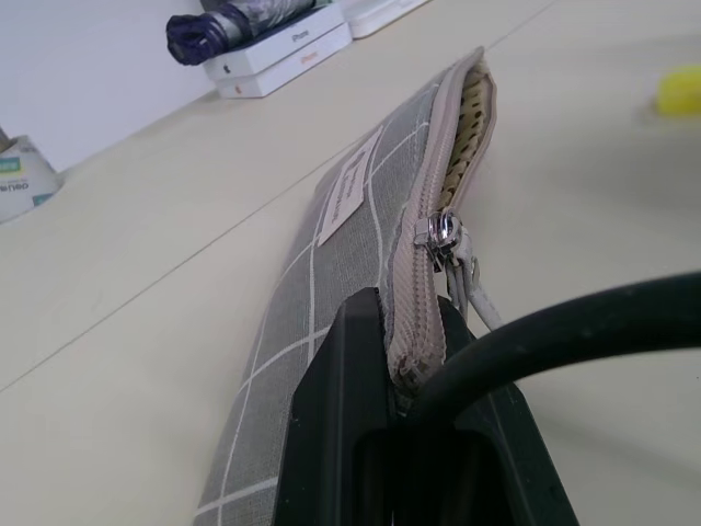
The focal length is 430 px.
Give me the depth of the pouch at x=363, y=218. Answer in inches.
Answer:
5.5 inches
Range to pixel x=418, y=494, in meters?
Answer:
0.061 meters
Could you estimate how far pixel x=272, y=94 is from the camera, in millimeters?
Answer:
507 millimeters
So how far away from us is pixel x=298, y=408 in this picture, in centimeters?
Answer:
6.3 centimeters
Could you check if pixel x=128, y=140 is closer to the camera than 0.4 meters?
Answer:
no
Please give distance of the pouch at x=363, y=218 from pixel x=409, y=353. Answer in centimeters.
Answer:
8.0 centimeters
